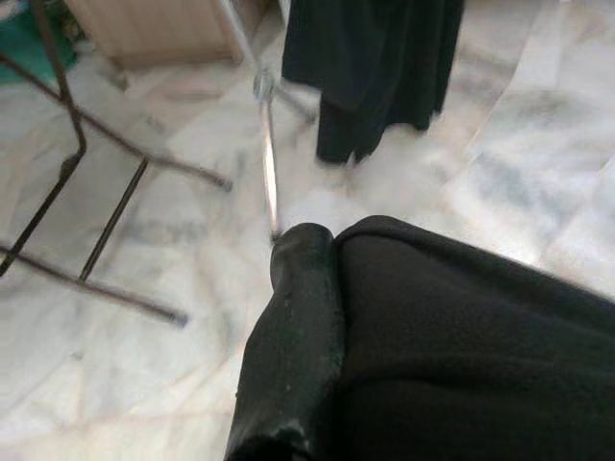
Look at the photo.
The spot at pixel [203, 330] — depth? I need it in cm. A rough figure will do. From the lens, the spot at pixel [203, 330] is about 91 cm away.
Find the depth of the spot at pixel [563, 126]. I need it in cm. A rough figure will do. The estimated depth of the spot at pixel [563, 126] from the camera is 106 cm.
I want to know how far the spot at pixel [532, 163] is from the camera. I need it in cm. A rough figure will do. The spot at pixel [532, 163] has a depth from the camera of 101 cm.
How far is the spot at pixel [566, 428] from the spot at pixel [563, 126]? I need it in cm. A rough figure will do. The real-world distance between the spot at pixel [566, 428] and the spot at pixel [563, 126] is approximately 124 cm.
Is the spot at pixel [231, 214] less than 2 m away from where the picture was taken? yes
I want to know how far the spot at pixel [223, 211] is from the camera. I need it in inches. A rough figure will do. From the lens, the spot at pixel [223, 211] is about 43 in away.
